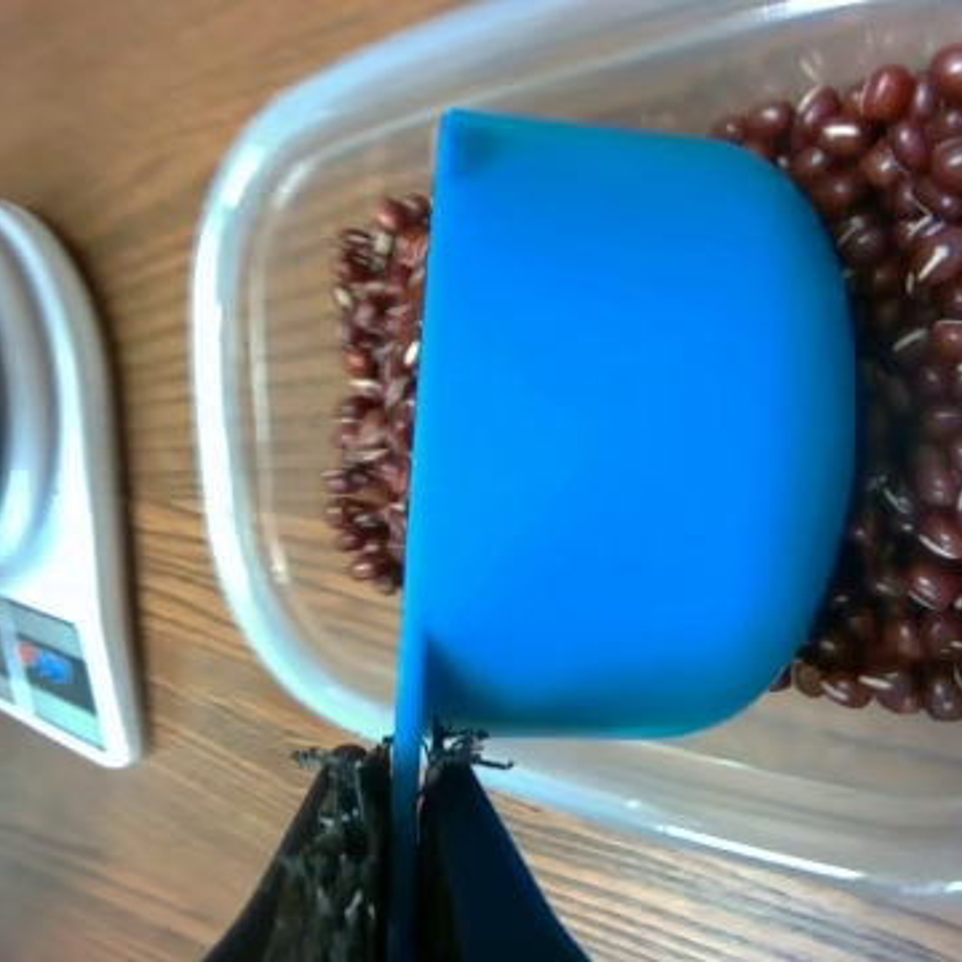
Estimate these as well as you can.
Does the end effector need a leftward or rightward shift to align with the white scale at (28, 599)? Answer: Should be left.
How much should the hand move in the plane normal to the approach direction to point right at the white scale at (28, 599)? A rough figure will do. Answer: It's 16 cm left and 12 cm down in the gripper's frame.
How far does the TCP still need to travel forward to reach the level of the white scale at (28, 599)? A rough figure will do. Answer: I'd say 22 cm.
